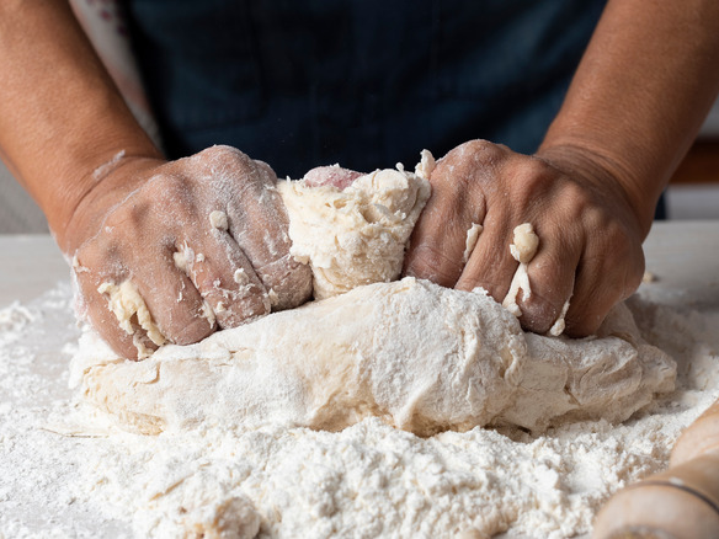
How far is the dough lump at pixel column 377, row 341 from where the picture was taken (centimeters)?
51.7 cm.
